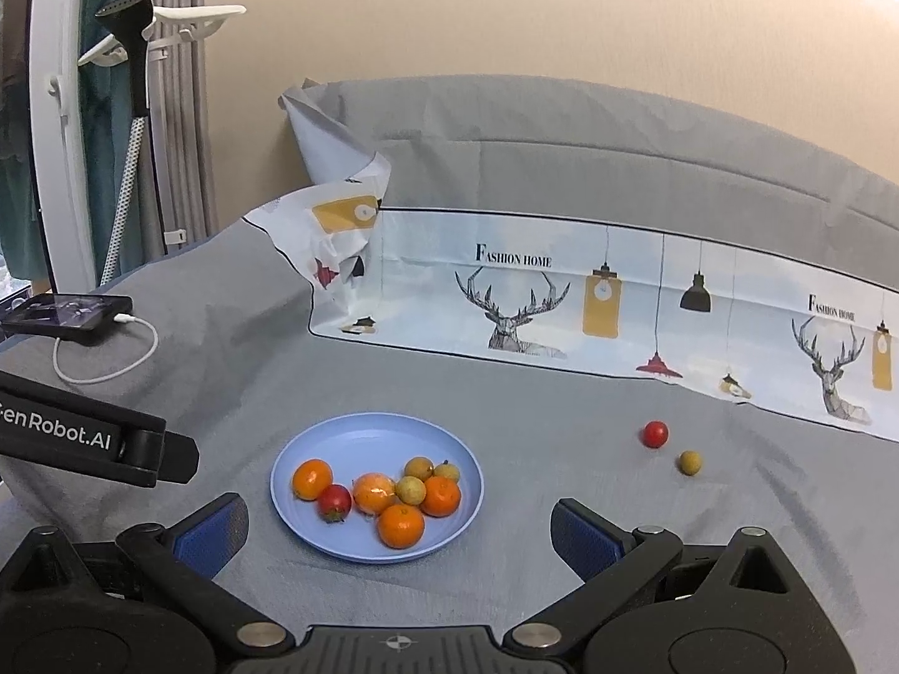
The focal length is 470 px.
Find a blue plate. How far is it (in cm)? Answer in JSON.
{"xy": [368, 441], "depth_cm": 49.0}
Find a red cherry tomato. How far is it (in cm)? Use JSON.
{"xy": [336, 500], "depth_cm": 39.4}
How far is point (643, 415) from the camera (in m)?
0.54
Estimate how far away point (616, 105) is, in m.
0.59
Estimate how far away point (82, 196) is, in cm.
84.9
